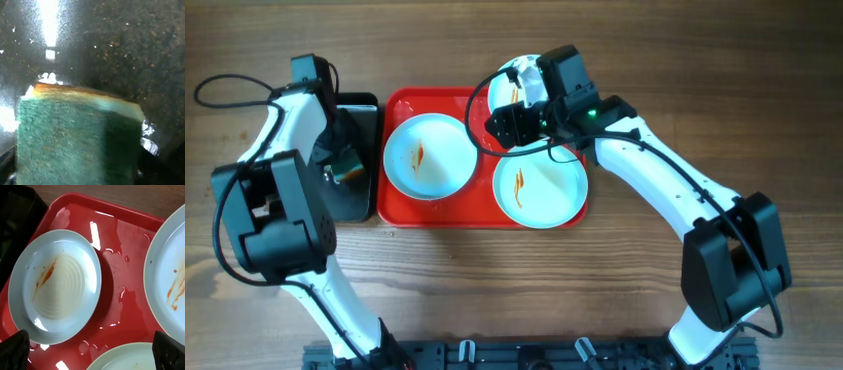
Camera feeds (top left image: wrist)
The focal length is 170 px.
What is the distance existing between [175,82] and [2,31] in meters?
0.10

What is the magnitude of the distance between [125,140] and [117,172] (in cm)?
1.5

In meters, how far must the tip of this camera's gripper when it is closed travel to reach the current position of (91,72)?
0.05

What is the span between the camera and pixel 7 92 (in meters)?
0.10

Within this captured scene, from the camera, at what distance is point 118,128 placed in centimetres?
7.2

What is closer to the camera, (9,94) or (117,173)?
(117,173)

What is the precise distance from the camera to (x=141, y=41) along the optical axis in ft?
0.30

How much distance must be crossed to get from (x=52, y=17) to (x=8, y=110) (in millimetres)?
62

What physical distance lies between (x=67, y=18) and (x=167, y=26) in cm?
5.2

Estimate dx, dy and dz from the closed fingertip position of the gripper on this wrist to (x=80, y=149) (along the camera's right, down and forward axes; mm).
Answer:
(4, -9, -22)

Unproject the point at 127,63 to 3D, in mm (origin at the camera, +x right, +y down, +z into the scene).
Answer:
(19, -16, 94)

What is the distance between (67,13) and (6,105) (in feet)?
0.22

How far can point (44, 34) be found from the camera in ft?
0.30

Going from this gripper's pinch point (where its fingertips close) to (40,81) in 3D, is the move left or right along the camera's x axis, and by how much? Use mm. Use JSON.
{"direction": "left", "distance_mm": 21}

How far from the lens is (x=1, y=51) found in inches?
3.66

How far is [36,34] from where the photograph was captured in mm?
91

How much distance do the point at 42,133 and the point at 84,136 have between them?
1.8cm

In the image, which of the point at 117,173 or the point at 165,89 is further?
the point at 165,89

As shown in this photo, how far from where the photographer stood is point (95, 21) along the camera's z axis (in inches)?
3.52

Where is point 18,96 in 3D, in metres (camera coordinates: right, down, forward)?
(-0.045, 0.003, 0.099)

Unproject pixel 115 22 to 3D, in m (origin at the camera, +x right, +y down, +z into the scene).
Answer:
(0.012, -0.037, 0.089)

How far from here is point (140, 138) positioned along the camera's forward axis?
0.245 feet

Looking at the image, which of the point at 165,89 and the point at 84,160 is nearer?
the point at 84,160

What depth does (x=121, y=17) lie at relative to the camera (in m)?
0.09
